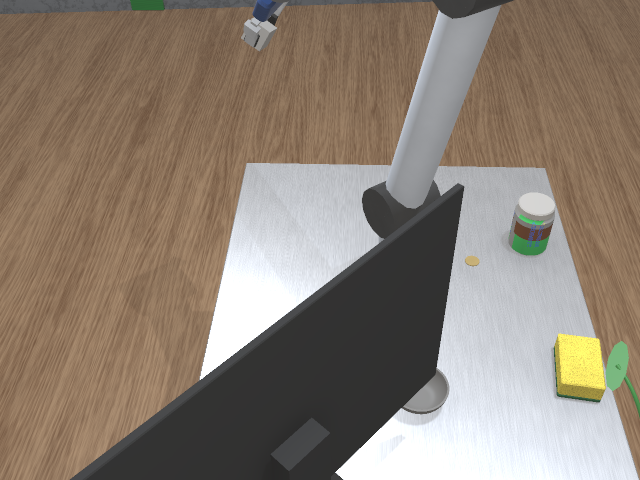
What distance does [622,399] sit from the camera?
1.747 meters

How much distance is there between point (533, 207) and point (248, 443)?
2.463 feet

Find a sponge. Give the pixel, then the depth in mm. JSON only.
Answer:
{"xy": [579, 368], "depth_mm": 1018}

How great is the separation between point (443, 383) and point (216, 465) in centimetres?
50.4

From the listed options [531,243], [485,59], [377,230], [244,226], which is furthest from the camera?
[485,59]

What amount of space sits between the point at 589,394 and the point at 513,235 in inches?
12.83

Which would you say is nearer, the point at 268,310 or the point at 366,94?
the point at 268,310

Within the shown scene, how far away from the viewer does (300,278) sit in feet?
3.977

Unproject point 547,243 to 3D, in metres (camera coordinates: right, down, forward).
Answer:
(0.402, 0.006, 1.238)

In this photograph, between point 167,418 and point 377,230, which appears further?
point 377,230

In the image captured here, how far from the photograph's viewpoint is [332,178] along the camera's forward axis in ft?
4.652

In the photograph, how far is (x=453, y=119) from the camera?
914mm

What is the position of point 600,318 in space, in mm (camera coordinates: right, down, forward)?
(778, 218, 1942)

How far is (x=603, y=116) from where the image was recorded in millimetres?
2683

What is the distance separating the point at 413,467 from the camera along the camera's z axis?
3.105 feet

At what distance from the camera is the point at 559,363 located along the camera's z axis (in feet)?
3.388

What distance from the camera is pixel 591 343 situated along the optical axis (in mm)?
1052

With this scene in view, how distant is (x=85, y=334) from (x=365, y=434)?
1319 mm
